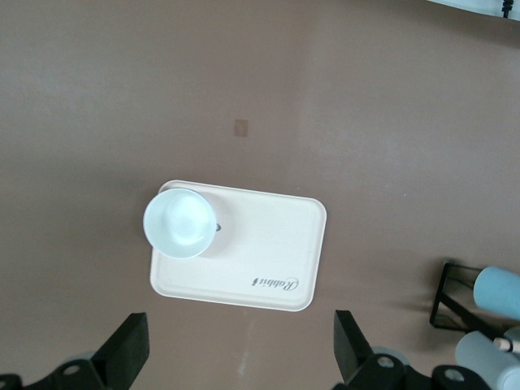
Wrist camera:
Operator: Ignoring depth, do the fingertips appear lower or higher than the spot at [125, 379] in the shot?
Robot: higher
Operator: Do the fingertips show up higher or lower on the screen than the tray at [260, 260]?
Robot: lower
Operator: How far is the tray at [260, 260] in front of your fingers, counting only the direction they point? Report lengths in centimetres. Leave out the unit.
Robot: 42.1
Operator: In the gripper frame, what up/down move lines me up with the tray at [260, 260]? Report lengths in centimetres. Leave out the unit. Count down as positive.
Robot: 9.1
